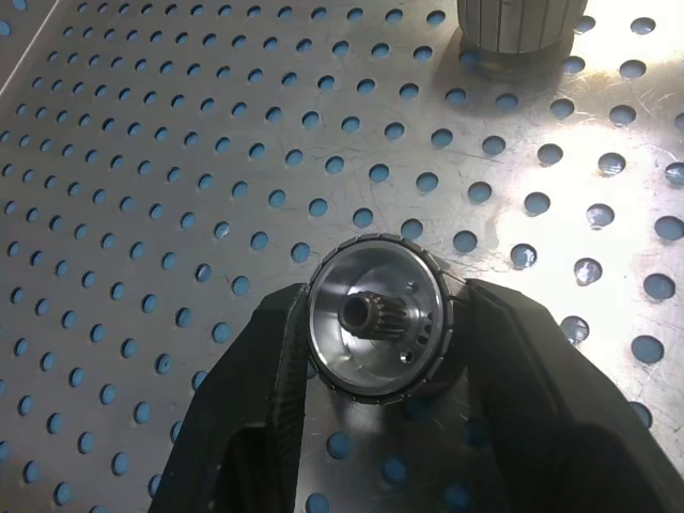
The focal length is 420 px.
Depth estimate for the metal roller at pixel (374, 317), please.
The camera is 0.09 metres from the metal roller at pixel (374, 317).

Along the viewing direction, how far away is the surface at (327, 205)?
About 0.13 metres.

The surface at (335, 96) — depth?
It's 0.14 metres away.

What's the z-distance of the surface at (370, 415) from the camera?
About 0.11 metres from the camera.

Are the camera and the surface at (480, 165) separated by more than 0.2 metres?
No

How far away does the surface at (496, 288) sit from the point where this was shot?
I'd say 0.10 metres.

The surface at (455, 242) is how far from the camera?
The camera is 0.11 metres from the surface at (455, 242).

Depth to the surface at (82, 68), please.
0.19 metres, roughly.

